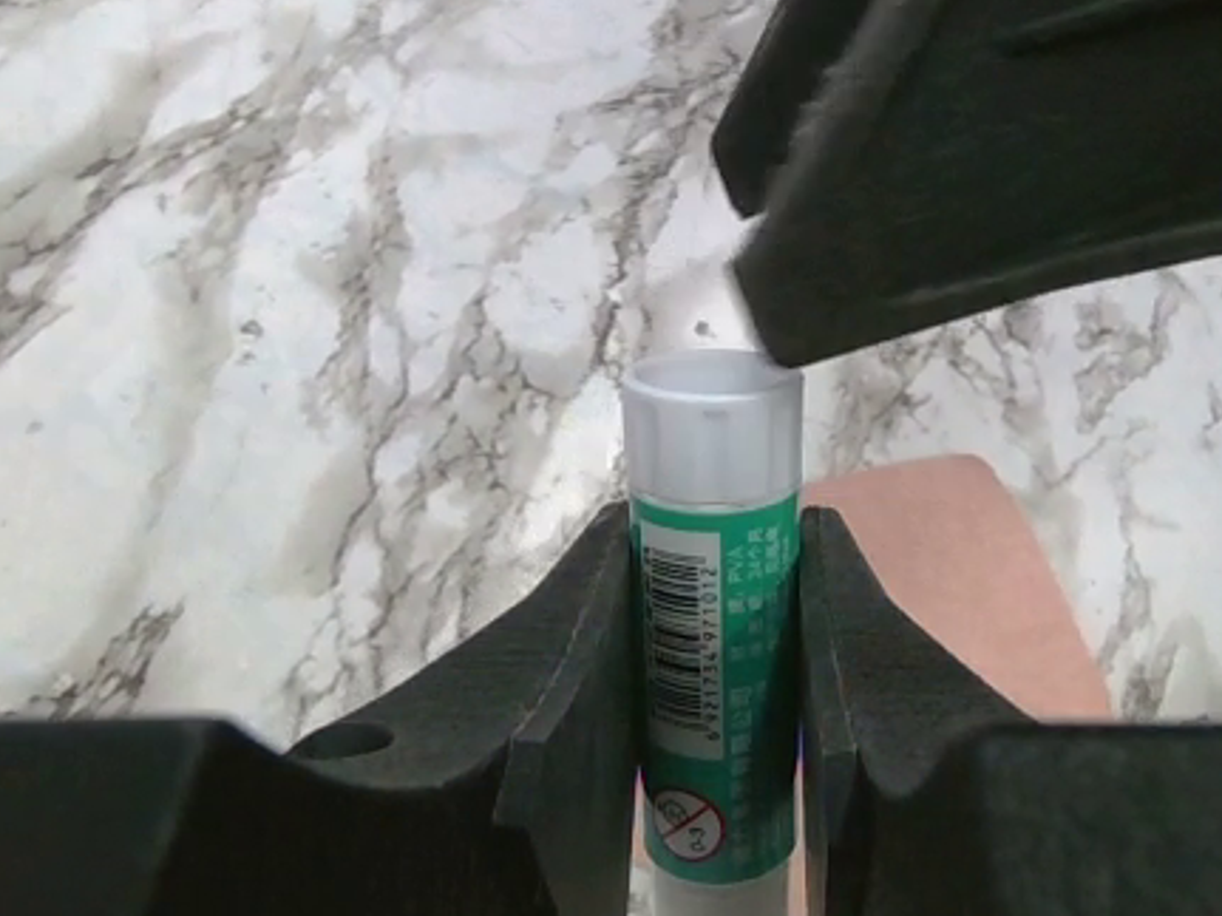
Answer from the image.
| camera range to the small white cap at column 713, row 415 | 11.4 cm |
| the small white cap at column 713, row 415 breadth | 1.9 cm |
